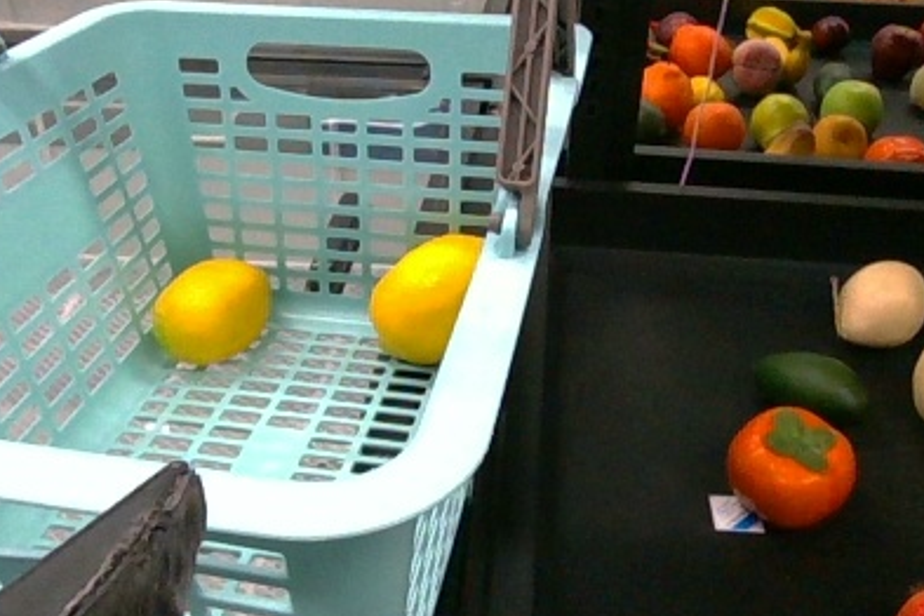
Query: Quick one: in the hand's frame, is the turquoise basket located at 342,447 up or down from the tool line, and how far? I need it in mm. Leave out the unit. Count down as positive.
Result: 242
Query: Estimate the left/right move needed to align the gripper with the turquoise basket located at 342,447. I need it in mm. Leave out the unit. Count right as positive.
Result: -86
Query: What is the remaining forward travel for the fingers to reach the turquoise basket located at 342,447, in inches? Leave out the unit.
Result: 12.3
